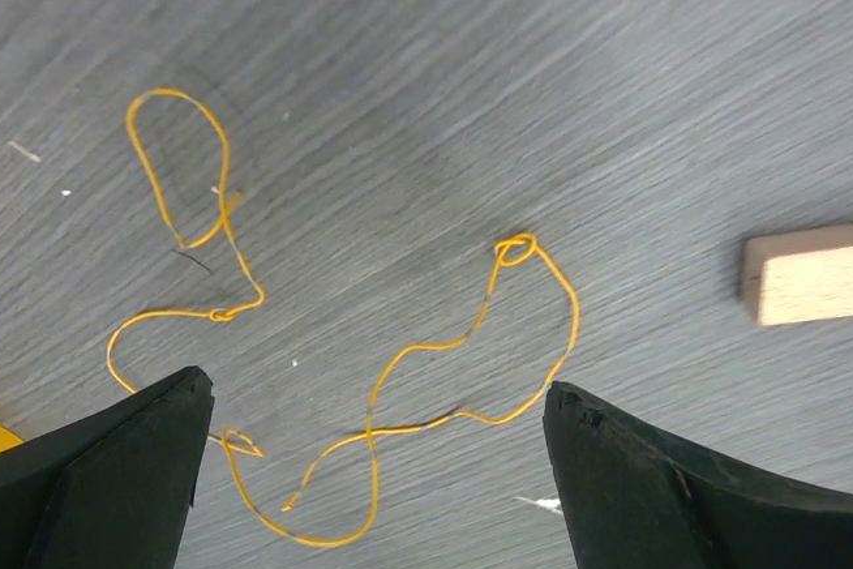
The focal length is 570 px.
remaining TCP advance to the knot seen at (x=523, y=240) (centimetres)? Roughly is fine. 6 centimetres
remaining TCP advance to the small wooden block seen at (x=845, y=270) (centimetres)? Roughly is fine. 3 centimetres
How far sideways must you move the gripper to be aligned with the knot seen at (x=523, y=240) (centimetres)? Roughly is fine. right: 5 centimetres
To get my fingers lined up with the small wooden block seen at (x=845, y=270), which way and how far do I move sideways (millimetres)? right: 138 millimetres
